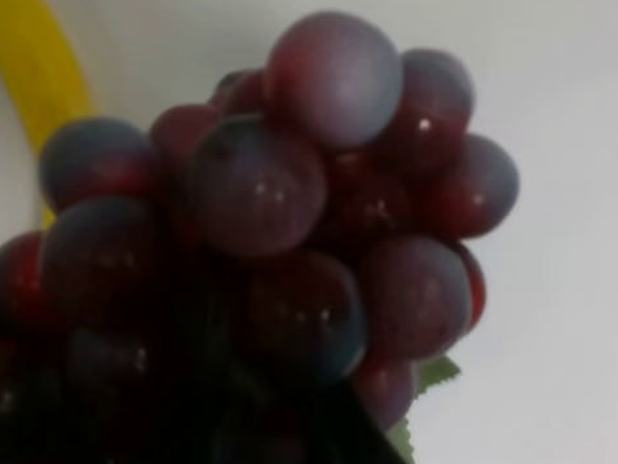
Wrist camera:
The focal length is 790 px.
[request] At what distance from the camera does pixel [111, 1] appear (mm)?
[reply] The camera is 366 mm from pixel [111, 1].
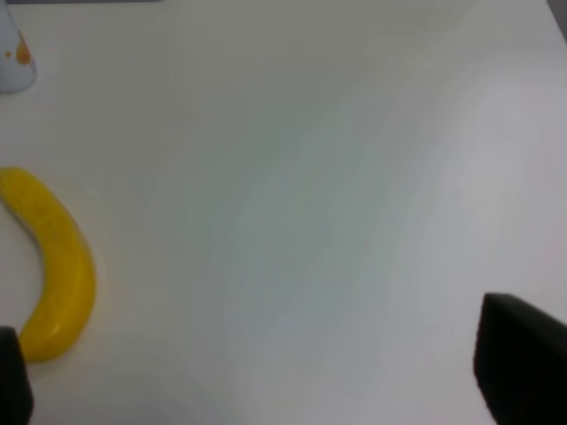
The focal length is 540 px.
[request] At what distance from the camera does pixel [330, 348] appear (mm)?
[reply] The camera is 381 mm from pixel [330, 348].
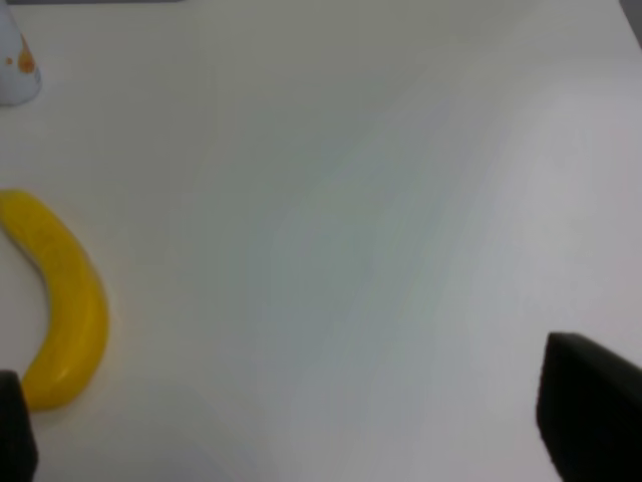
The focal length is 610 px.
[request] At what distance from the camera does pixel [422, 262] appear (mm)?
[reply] The camera is 437 mm from pixel [422, 262].
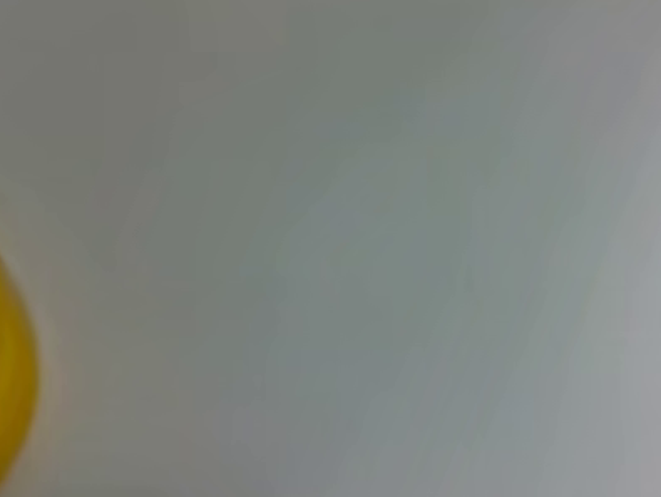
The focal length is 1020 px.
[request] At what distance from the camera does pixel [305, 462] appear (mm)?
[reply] The camera is 389 mm from pixel [305, 462].
